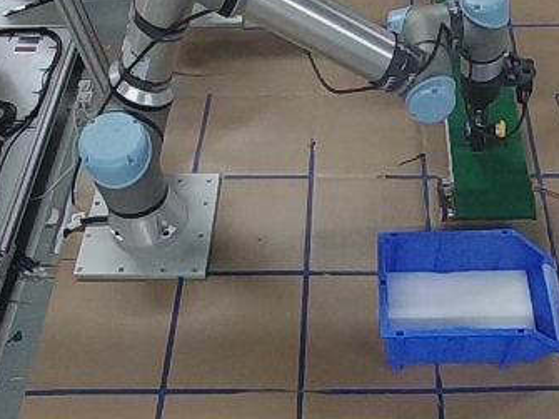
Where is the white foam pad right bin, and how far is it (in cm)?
(428, 299), 111.6 cm
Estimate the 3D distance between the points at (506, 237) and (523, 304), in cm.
12.8
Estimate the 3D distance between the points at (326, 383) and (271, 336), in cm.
13.8
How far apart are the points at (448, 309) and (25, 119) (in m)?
1.978
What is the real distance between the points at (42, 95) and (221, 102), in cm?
133.4
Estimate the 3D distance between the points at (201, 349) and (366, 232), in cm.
38.8
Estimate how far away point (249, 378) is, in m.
1.077
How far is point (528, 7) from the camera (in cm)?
156.7
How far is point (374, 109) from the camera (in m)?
1.395
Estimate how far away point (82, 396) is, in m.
1.058
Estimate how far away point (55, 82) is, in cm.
240.3
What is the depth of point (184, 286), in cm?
116.9
